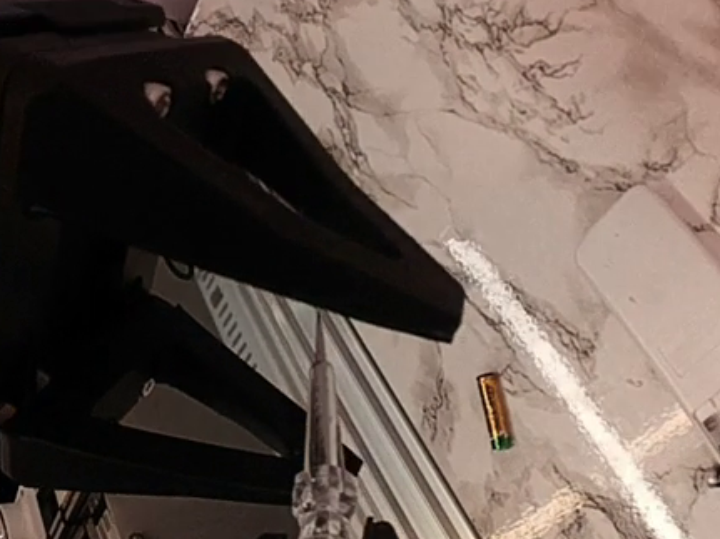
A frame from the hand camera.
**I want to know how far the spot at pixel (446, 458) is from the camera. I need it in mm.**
333 mm

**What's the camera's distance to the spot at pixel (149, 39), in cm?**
10.7 cm

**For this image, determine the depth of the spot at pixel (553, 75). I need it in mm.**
297 mm

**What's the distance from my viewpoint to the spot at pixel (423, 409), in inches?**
13.7 in

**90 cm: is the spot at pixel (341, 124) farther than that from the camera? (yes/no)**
no

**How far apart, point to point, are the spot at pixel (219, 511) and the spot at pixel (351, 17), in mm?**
439 mm

